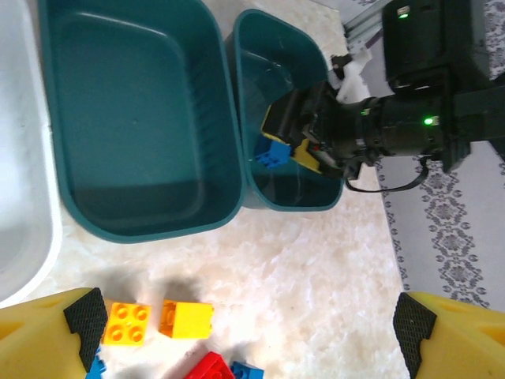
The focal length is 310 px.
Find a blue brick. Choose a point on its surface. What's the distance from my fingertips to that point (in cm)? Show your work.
Where the fingertips would meet: at (249, 305), depth ≈ 9.4 cm
Blue brick: at (272, 153), depth ≈ 38.6 cm
Ahead = object depth − fingertip depth = 38.6 − 9.4 = 29.2 cm
Right of the fingertips ≈ 3.1 cm
Down from the fingertips ≈ -8.2 cm
Straight-line distance = √(ahead² + right² + down²) = √(29.2² + 3.1² + (-8.2)²) = 30.5 cm
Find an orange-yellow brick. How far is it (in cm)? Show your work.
Position in the image: (127, 324)
Edge pixels: (124, 344), (128, 304)
Span in pixels = √((128 − 124)² + (344 − 304)²) = 40 px
Real span ≈ 3.0 cm
Depth = focal length × real span ÷ span in pixels = 310 × 3.0 ÷ 40 = 23.2 cm
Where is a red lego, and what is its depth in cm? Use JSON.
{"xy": [211, 367], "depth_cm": 29.9}
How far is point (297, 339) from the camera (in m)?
0.402
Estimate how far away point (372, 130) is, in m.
0.273
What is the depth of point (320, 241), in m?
0.463
